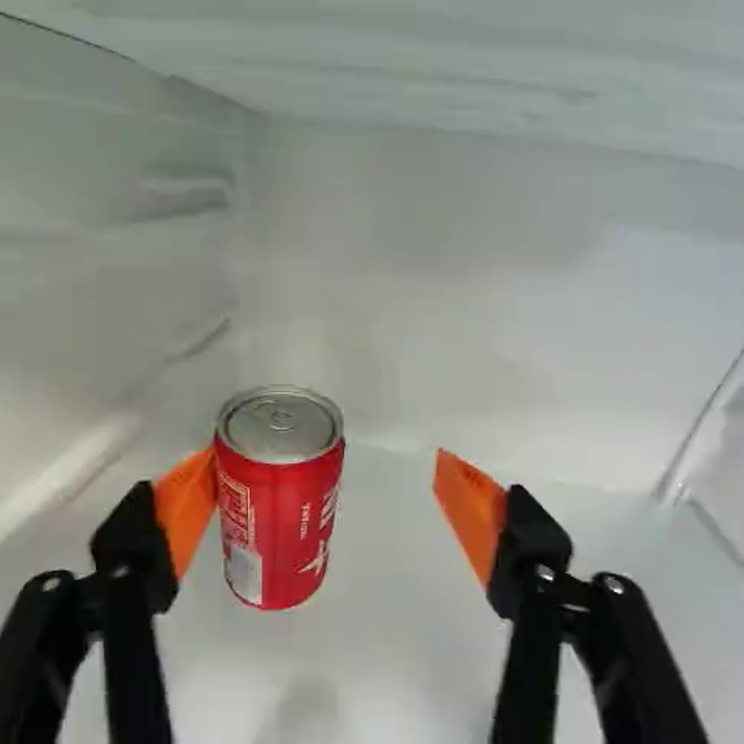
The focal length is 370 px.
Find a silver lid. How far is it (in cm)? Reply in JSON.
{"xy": [279, 425], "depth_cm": 15.7}
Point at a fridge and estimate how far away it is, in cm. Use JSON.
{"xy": [507, 225], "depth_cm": 23.7}
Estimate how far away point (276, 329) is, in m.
0.296
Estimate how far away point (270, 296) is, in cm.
28.5
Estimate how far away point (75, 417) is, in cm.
15.6
